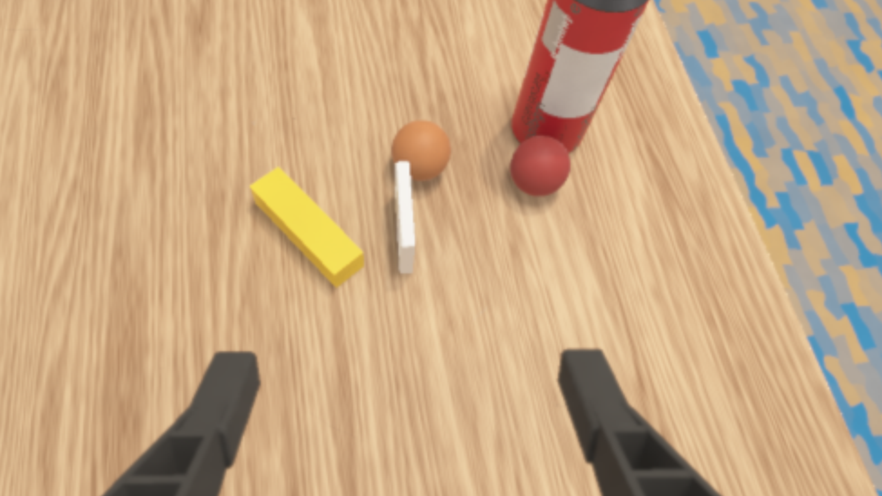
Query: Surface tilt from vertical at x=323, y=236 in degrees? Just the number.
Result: 90
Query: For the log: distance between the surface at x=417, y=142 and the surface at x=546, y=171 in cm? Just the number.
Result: 8.4
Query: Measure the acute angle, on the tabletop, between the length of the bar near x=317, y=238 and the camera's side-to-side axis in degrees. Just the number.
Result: 46
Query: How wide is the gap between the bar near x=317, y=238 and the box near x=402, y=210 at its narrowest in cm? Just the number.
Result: 2.3
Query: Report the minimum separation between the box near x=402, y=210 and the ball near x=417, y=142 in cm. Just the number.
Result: 0.4
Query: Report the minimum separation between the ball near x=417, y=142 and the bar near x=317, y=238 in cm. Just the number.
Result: 5.9
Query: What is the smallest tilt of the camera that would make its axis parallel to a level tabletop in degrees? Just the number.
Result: 62
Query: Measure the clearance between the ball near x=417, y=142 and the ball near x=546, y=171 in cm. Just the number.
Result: 4.0
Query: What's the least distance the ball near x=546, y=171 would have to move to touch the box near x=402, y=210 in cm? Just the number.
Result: 6.9
